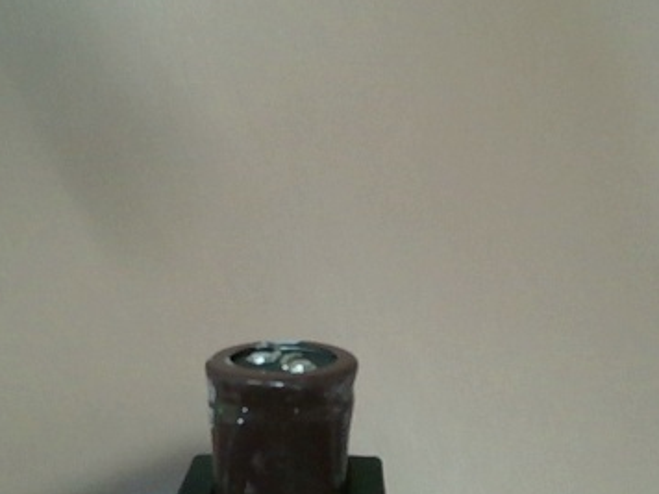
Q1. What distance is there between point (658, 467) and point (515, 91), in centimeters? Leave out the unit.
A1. 21.6

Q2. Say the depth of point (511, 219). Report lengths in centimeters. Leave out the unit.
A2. 36.3

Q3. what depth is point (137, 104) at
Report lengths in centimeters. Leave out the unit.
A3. 33.3

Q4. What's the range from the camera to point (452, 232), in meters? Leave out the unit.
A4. 0.359

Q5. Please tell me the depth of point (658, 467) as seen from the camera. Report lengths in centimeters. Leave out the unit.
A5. 38.5

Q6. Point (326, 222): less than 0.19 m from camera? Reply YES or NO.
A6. NO

